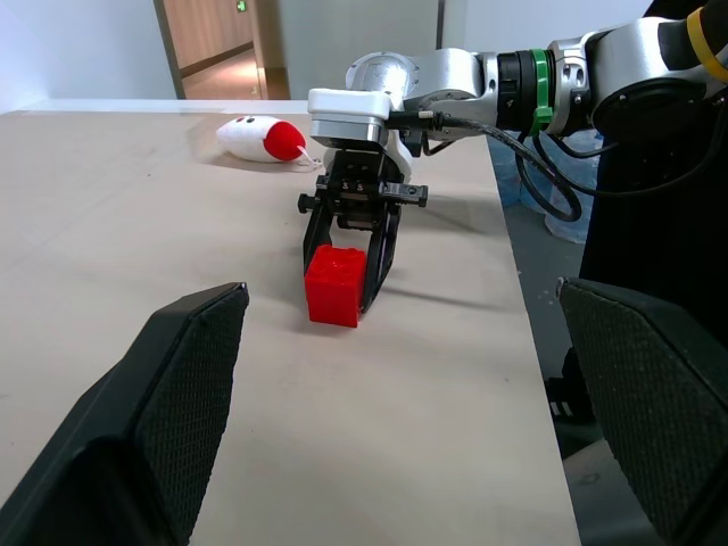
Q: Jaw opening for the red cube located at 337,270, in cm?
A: Approx. 3.3cm
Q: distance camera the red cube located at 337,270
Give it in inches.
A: Approx. 10.4in
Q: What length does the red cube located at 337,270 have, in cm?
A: Approx. 4.7cm
